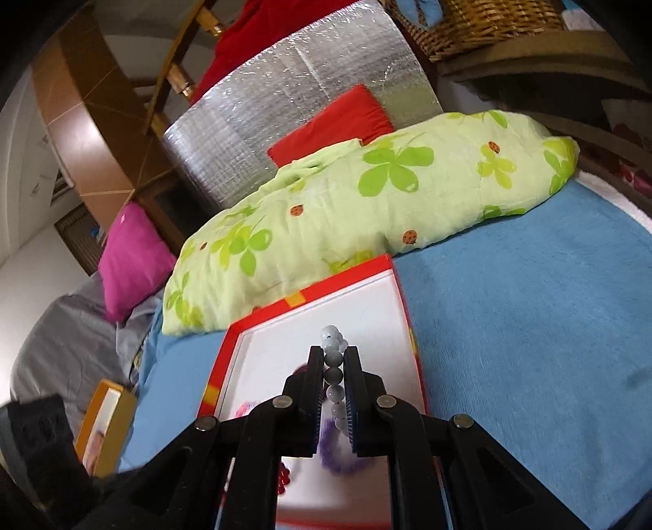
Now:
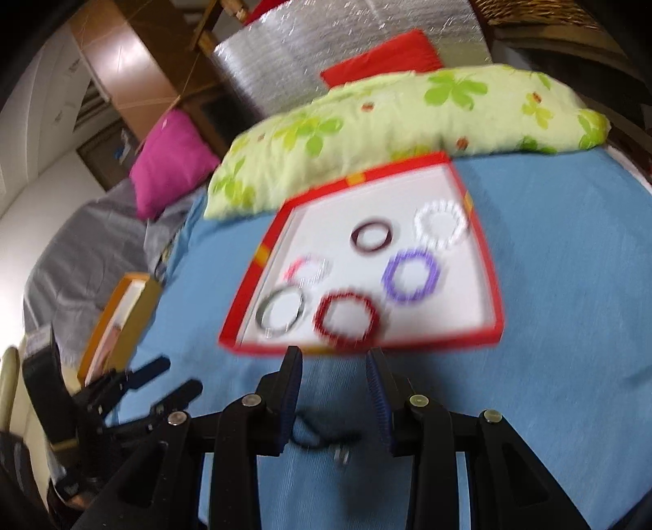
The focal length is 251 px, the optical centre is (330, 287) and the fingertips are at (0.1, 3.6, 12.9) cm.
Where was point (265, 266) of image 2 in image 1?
[216, 402]
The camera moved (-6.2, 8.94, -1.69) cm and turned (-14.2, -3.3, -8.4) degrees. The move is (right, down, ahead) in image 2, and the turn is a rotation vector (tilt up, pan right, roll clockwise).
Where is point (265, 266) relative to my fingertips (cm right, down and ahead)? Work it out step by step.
Same point in image 1: (216, 402)
Lens distortion: too large to triangulate
Estimated depth: about 33.9 cm
Right of the camera: about -9.0 cm
Down from the camera: about -3.0 cm
Offset = (right, down, depth) - fingertips = (-9.0, -3.0, 33.9) - (0.1, 3.6, 12.9) = (-9.1, -6.6, 21.0) cm
Between the fingers? no
